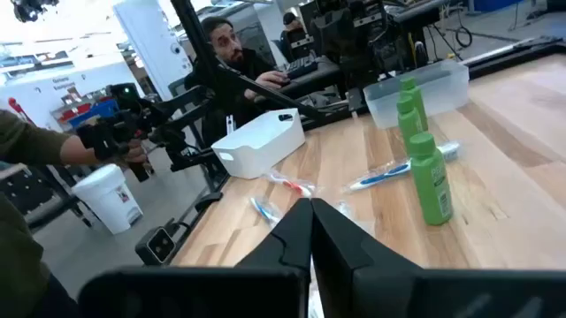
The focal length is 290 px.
the small green bottle at (408, 116) L-R distance from jaws: 15.2 centimeters to the right
forward gripper travel left to the small green bottle at (408, 116): 27.6 centimeters
